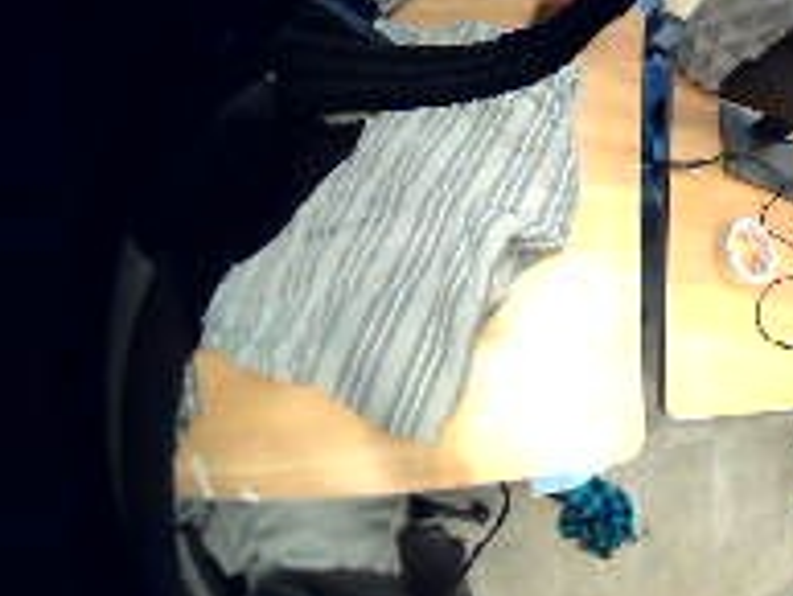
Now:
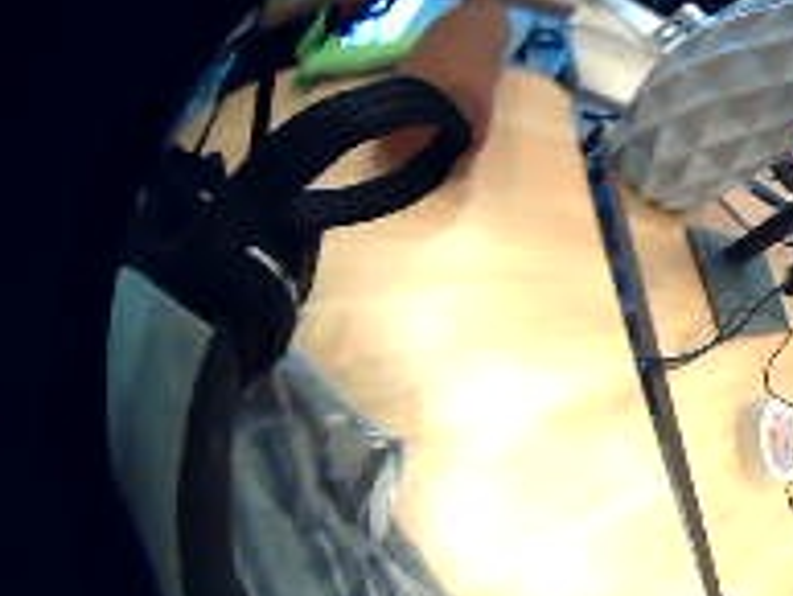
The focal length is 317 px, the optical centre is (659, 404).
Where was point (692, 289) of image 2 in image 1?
[710, 136]
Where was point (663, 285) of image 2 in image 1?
[688, 129]
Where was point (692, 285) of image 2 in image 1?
[712, 134]
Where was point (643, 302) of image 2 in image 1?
[661, 138]
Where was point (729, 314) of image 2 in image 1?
[739, 166]
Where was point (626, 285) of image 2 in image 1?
[652, 128]
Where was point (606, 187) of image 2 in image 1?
[656, 65]
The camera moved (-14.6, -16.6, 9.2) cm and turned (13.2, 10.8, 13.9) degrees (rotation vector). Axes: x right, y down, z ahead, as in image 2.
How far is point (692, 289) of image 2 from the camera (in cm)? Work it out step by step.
Same point in image 1: (710, 136)
Lens distortion: too large to triangulate
Depth by eye ~ 42.9 cm
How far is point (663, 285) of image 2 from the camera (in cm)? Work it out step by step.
Same point in image 1: (688, 129)
Lens distortion: too large to triangulate
Depth by eye ~ 39.4 cm
